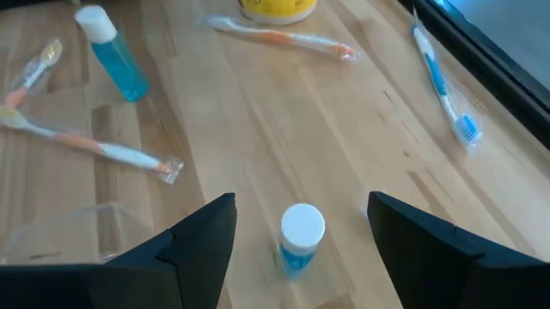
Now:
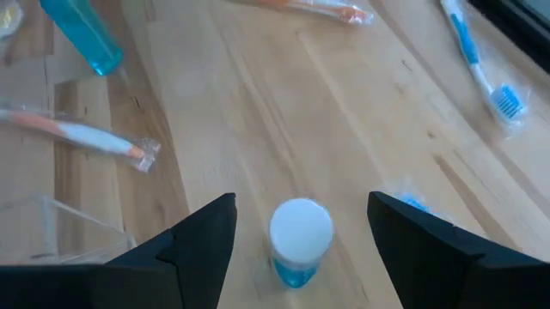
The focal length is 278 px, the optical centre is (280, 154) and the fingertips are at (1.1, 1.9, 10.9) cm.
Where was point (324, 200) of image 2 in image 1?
[319, 207]
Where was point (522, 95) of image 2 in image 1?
[478, 123]
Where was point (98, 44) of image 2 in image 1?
[130, 76]
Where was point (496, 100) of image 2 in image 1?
[459, 127]
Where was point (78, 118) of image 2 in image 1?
[113, 138]
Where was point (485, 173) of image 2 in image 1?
[449, 187]
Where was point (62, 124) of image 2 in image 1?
[100, 143]
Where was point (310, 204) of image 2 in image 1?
[310, 208]
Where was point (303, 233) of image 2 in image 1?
[304, 228]
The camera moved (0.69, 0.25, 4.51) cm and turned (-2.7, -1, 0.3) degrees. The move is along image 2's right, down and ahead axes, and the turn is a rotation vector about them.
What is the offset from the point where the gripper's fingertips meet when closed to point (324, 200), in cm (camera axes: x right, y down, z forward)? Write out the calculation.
In image 1: (319, 207)
Lens distortion: small
Without the rotation = (319, 207) rotated by (2.7, 1, -0.3) degrees = (324, 193)
Shift in y = 193 - 200 = -7 px, too small to triangulate
Depth by eye: about 19.2 cm
Right of the camera = (x - centre x) * depth / focal length = (324 - 280) * 19.2 / 278 = 3.0 cm
Down from the camera = (y - centre y) * depth / focal length = (200 - 154) * 19.2 / 278 = 3.2 cm
From the fingertips = (right, down, depth) - fingertips = (3.0, 3.2, 19.2) - (1.1, 1.9, 10.9) = (1.9, 1.3, 8.3) cm
Between the fingers? no
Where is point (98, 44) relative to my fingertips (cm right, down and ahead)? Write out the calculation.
In image 1: (130, 76)
Lens distortion: small
Without the rotation = (130, 76) rotated by (2.7, 1, -0.3) degrees = (134, 63)
Shift in x = 134 - 98 = 36 px
Pixels from centre = 134 - 280 = -146 px
Depth = (focal length * move right - pixels from centre * move ahead) / shift = (278 * 0.69 - (-146) * 4.51) / 36 = (191.82 - (-658.46)) / 36 = 850.28 / 36 = 23.6 cm
Right of the camera: about -15.7 cm
Down from the camera: about -9.5 cm
From the fingertips = (right, down, depth) - fingertips = (-15.7, -9.5, 23.6) - (1.1, 1.9, 10.9) = (-16.8, -11.4, 12.7) cm
Between the fingers? no
